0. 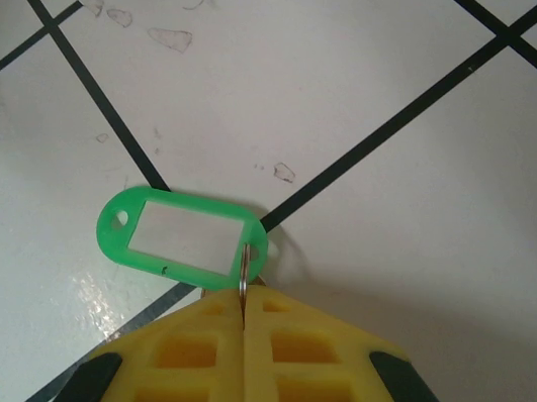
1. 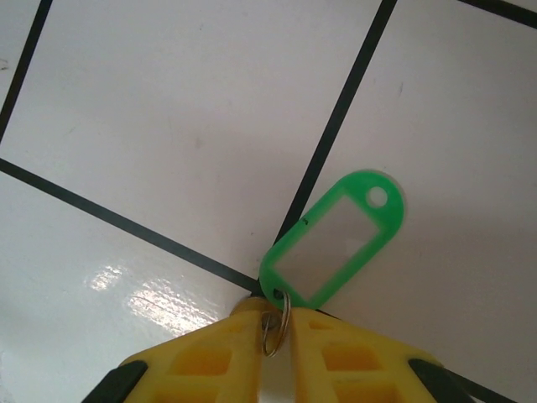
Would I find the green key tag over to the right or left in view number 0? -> left
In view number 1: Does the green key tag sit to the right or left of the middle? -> right
